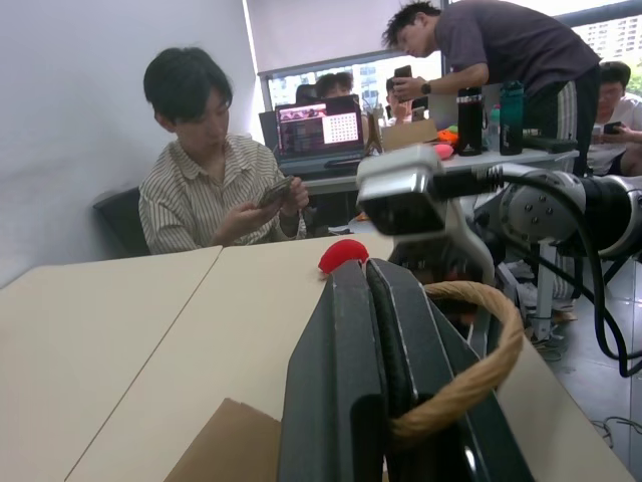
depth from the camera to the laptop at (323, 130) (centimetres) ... 144.9
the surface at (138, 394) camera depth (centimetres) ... 40.8
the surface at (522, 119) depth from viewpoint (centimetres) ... 116.6
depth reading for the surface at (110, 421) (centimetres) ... 37.6
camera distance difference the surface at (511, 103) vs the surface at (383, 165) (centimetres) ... 92.0
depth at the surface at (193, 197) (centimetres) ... 101.8
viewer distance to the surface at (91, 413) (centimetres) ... 39.2
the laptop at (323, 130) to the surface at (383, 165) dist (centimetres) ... 127.7
